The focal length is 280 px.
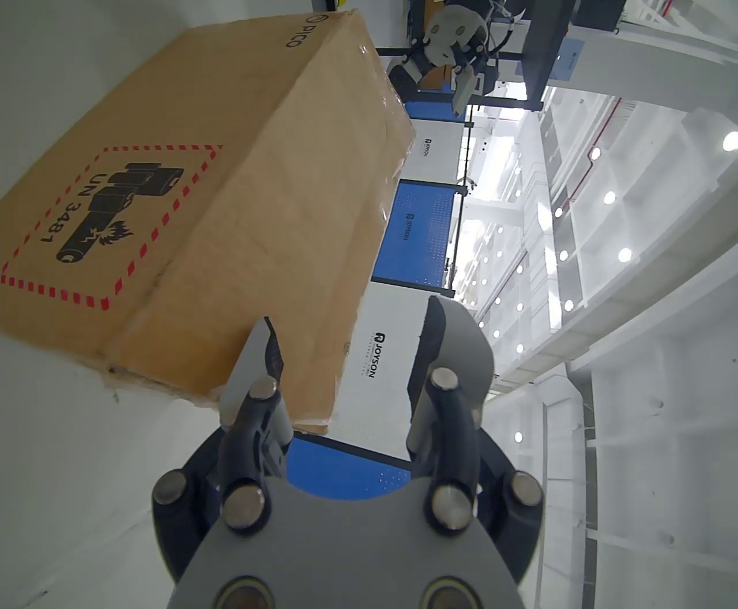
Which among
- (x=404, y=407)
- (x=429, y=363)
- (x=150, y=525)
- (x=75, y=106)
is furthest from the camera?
(x=404, y=407)

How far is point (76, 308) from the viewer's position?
10.7cm

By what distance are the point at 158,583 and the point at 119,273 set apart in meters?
0.488

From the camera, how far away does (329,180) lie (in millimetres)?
191

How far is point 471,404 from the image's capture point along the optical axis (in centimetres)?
7.8

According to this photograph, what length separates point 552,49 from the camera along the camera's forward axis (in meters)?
0.574

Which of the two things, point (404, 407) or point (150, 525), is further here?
point (404, 407)

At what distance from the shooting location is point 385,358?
1787mm

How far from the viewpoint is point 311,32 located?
0.193 meters

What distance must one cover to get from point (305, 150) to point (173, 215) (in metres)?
0.089

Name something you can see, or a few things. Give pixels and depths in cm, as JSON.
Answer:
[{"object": "box", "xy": [202, 202], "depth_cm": 12.2}]

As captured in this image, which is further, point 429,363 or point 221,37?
point 221,37

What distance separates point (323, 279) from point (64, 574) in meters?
0.368

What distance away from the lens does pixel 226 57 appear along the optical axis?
0.629ft

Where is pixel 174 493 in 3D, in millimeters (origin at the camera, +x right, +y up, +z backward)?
(-43, -46, -67)

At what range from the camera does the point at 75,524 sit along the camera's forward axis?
0.782 ft

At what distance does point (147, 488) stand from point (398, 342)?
5.082 feet

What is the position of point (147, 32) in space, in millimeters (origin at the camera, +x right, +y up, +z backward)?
(-173, 233, -210)
